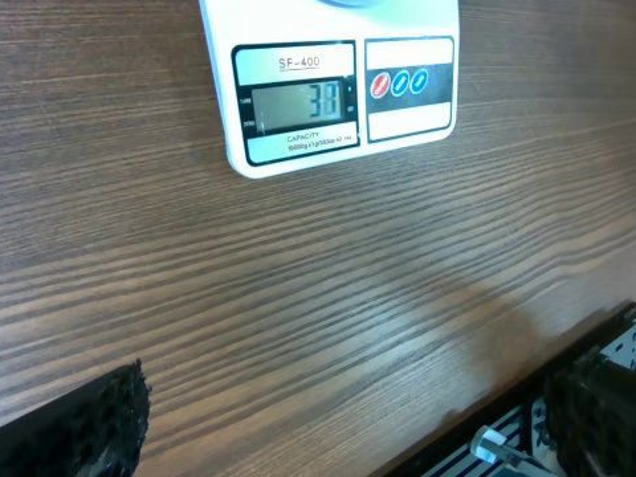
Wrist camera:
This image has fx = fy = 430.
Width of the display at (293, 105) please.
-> 1.9 centimeters
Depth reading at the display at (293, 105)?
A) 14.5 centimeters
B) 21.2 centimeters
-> B)
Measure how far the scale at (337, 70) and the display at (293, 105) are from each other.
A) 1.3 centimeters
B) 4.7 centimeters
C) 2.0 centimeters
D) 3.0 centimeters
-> D)
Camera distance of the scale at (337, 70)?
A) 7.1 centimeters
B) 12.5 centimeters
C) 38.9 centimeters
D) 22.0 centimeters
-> D)
